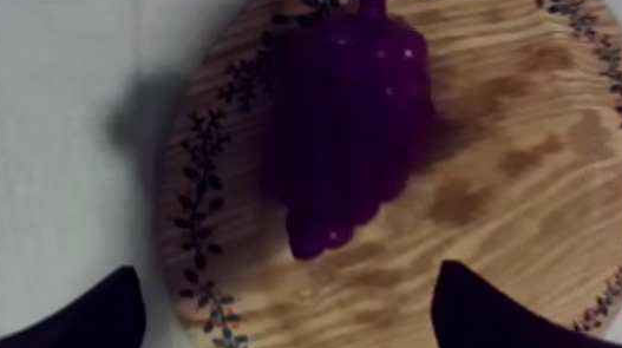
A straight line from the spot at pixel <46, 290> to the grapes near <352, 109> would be 7.7 in long.
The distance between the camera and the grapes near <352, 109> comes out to 6.6 in.
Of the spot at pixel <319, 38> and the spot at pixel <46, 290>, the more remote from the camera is the spot at pixel <46, 290>.
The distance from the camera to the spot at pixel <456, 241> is 9.4 in.
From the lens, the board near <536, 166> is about 9.1 in away.
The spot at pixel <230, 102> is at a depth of 7.9 in.
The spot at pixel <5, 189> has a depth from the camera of 8.1 in.
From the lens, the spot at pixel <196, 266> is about 8.6 in away.
